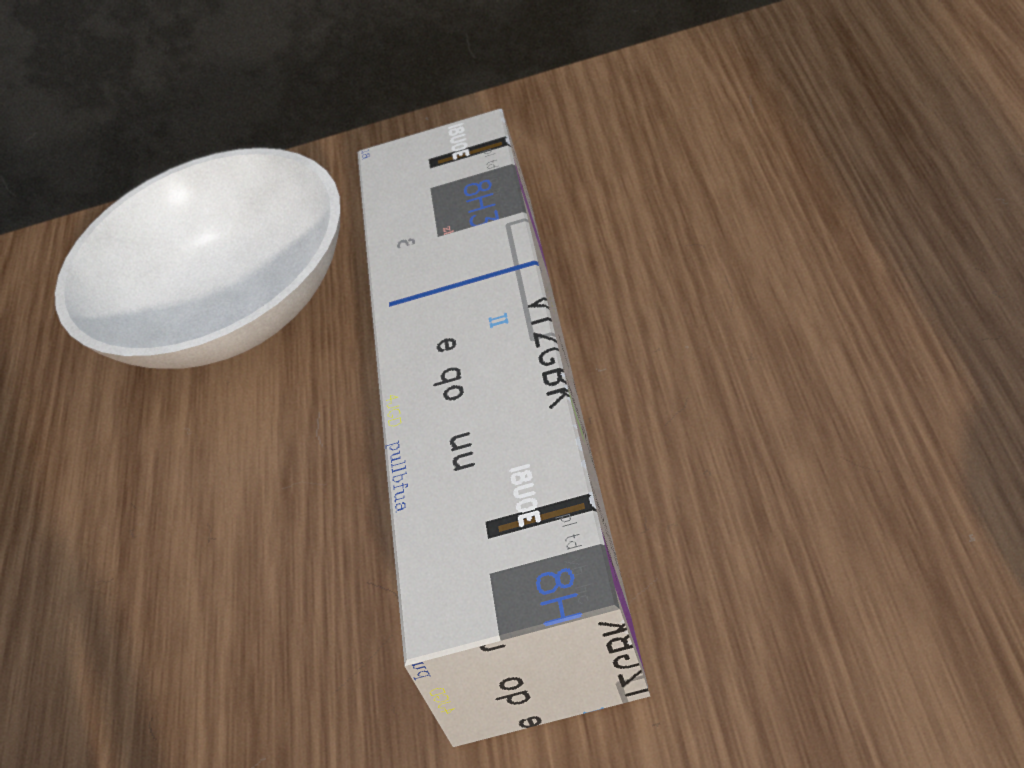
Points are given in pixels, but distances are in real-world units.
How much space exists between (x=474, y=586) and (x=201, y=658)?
0.090 meters

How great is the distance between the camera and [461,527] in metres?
0.283

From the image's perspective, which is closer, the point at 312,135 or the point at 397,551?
the point at 397,551

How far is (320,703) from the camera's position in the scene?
30.6 cm

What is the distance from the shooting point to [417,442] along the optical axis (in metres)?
0.304

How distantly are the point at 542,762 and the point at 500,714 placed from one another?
0.014m

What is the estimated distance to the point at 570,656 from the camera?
270 millimetres

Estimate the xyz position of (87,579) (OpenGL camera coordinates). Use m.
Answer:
(-0.114, -0.052, -0.351)

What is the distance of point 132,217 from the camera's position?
42.4 cm

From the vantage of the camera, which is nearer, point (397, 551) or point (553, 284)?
point (397, 551)

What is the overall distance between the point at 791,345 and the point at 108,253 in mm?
218

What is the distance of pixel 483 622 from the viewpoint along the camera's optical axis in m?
0.265

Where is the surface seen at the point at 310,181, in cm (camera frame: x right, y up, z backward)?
(-6.3, 6.3, -41.1)

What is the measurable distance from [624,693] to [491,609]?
0.039 metres

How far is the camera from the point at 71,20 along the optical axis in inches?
27.84

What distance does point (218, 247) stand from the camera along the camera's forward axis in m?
0.429

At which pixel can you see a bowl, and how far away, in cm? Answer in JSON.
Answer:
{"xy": [202, 259], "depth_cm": 42.8}

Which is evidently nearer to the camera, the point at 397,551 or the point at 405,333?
the point at 397,551
